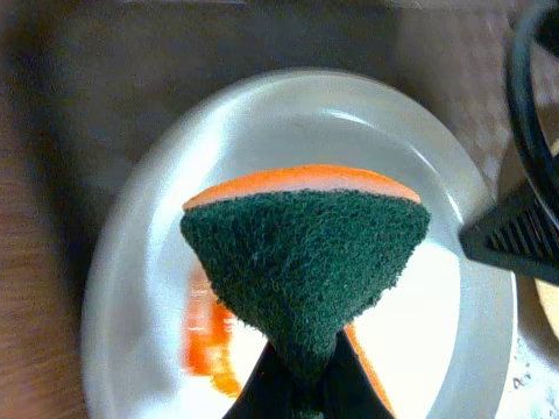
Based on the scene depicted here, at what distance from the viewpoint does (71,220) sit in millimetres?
137

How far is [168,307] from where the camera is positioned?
0.14 m

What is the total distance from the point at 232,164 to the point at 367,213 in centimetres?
9.6

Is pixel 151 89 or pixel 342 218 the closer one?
pixel 342 218

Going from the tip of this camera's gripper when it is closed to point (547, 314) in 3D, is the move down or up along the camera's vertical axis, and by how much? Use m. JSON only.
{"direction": "down", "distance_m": 0.029}

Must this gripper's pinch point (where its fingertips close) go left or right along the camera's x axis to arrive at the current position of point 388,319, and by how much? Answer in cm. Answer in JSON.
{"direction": "right", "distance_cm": 4.5}

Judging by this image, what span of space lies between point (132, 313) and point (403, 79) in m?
0.17

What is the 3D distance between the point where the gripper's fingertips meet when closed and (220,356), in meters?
0.07

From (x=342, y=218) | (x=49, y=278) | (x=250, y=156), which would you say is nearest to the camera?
(x=342, y=218)

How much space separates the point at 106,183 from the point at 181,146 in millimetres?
30

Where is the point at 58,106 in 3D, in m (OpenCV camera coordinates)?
(-0.078, -0.036, 0.140)

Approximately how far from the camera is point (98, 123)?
5.66 inches

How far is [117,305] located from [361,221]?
10.1 centimetres

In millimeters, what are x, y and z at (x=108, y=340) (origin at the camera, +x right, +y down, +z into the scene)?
(-57, 44, 133)

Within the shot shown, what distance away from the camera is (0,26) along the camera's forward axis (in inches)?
5.41

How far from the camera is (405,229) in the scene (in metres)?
0.08

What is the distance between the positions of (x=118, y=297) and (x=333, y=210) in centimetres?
9.8

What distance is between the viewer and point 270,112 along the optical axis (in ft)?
0.55

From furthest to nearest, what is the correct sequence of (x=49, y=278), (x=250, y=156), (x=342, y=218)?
1. (x=250, y=156)
2. (x=49, y=278)
3. (x=342, y=218)

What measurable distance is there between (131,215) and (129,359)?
0.166ft

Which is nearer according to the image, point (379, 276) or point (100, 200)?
point (379, 276)

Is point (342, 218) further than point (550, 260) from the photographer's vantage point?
No

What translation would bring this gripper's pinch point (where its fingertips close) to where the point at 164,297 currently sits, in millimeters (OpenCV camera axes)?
(-50, -1, 50)

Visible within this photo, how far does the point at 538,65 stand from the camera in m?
0.25

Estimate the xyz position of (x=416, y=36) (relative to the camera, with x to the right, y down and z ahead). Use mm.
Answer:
(78, -99, 209)

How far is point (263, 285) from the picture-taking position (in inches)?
2.93

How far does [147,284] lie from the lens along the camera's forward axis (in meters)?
0.14
